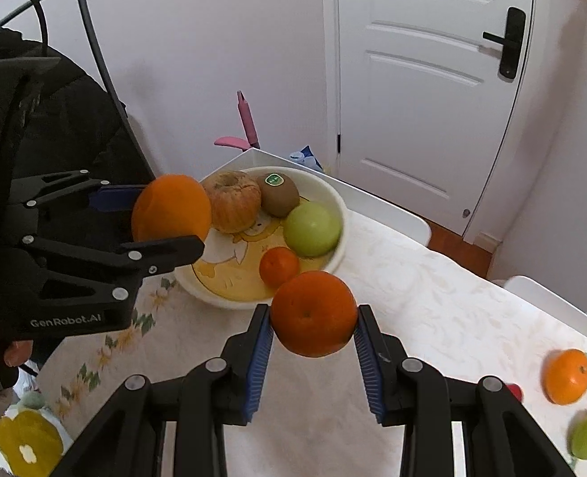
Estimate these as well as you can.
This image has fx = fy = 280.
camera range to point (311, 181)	33.1 centimeters
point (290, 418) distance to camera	18.9 centimeters
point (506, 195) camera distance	88.9 centimeters
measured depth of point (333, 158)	143.6 centimeters
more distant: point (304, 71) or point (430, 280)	Point (304, 71)
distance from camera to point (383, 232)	30.1 centimeters
